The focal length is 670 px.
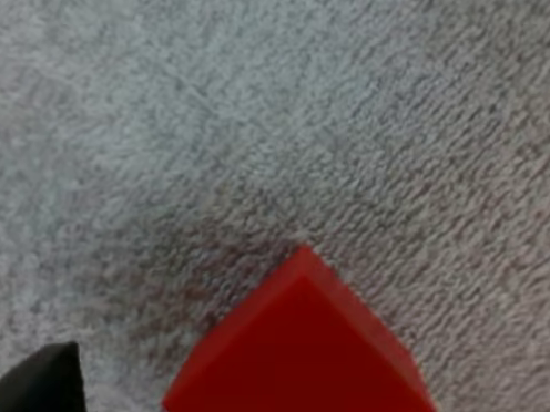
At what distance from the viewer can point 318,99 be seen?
0.163 metres

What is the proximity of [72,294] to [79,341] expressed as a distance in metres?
0.012

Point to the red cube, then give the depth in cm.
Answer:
(297,367), 13.1 cm

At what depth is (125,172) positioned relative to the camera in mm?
167

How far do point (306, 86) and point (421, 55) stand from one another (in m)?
0.028

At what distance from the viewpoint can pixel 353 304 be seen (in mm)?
151

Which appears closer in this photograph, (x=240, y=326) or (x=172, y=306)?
(x=240, y=326)

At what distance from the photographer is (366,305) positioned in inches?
6.60

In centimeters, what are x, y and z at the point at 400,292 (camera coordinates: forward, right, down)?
(16.7, 3.1, 2.2)

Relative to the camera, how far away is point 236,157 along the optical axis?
0.541 ft

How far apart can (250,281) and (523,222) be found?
0.068m

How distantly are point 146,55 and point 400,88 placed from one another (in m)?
0.062

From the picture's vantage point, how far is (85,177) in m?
0.167

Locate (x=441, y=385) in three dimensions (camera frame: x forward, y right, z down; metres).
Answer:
(0.169, 0.041, 0.045)

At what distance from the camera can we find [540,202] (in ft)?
0.535

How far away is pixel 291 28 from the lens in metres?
0.161
